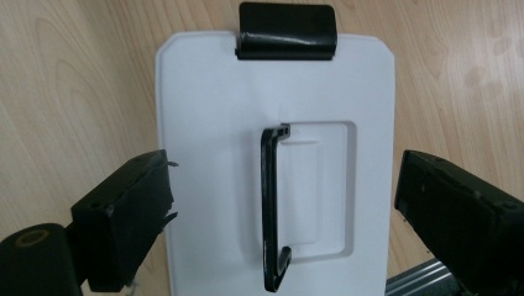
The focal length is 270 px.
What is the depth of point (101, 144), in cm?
20.1
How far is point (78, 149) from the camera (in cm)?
19.8
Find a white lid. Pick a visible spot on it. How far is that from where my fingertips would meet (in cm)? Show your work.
Where the fingertips would meet: at (282, 168), depth ~ 11.2 cm
White lid: at (204, 111), depth ~ 18.2 cm
Ahead = object depth - fingertip depth = 18.2 - 11.2 = 7.0 cm
Right of the fingertips ~ -4.7 cm
Down from the fingertips ~ -3.3 cm
Distance = sqrt(ahead**2 + right**2 + down**2) = sqrt(7.0**2 + (-4.7)**2 + (-3.3)**2) = 9.1 cm
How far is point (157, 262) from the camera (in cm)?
22.0
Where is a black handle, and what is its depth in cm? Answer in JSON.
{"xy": [272, 209], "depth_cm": 15.7}
